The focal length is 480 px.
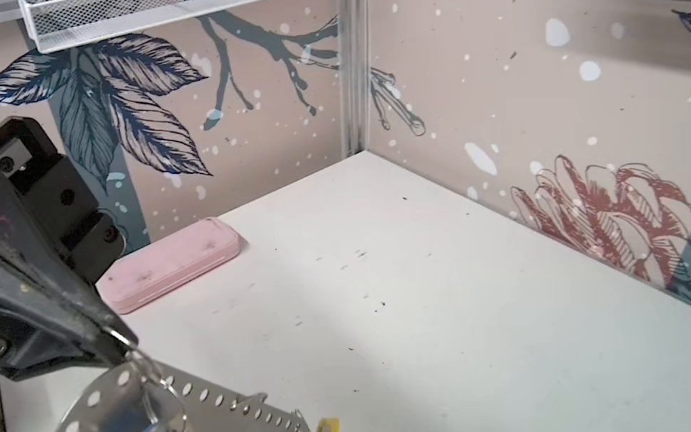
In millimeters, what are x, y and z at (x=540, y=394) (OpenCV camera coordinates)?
(187, 167, 519)

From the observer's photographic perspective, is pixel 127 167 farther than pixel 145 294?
Yes

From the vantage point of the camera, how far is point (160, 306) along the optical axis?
0.618m

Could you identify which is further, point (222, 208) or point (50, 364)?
point (222, 208)

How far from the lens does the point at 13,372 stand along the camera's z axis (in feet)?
0.521

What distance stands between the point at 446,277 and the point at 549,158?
22.4 centimetres

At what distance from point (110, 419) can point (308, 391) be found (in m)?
0.414

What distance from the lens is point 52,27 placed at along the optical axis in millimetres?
539

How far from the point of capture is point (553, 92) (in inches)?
27.70

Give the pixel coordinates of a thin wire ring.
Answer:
[144, 369]

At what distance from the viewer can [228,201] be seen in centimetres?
88.4

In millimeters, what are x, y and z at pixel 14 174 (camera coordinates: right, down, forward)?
(-134, -16, 172)

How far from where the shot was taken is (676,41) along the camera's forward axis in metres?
0.589

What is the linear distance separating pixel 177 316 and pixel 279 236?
8.12 inches

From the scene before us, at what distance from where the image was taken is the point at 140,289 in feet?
2.001

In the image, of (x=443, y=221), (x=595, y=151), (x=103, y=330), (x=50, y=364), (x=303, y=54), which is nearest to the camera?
(x=103, y=330)

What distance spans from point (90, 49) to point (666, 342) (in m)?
0.781

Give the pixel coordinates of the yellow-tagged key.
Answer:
[328, 431]

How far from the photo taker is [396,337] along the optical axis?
0.579m
